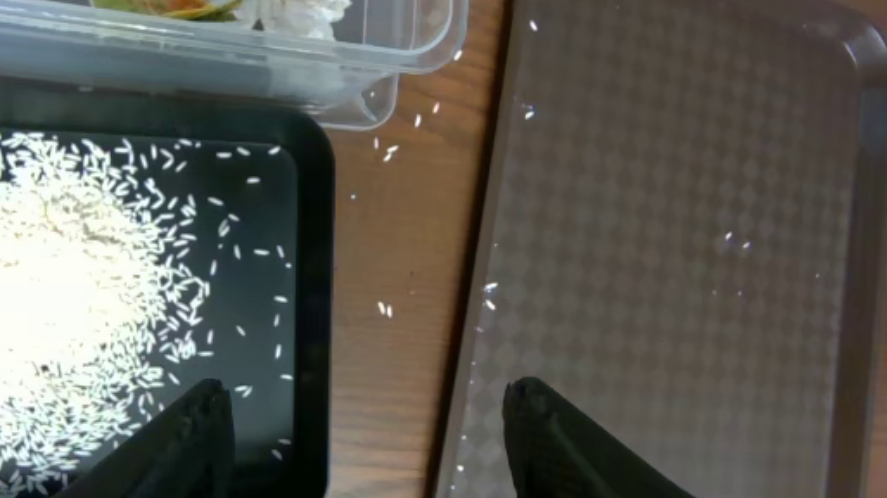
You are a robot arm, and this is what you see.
Operator: What's the distance from my viewpoint to the brown serving tray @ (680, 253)?
Robot: About 349 millimeters
Operator: In which direction and by how much should the end effector translate sideways to align with the brown serving tray?
Robot: Right by 197 millimeters
